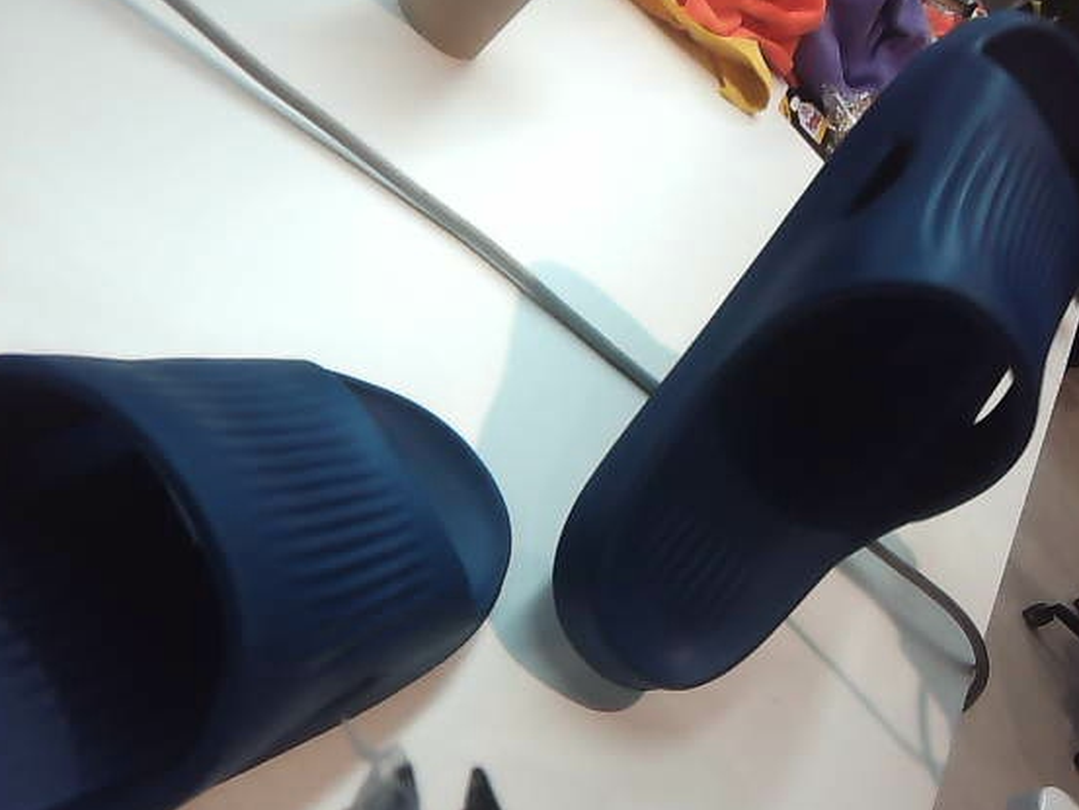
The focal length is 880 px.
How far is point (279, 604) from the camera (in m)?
0.185
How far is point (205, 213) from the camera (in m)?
0.320
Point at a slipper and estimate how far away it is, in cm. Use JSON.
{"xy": [822, 422], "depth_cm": 32.7}
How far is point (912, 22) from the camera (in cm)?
79.0
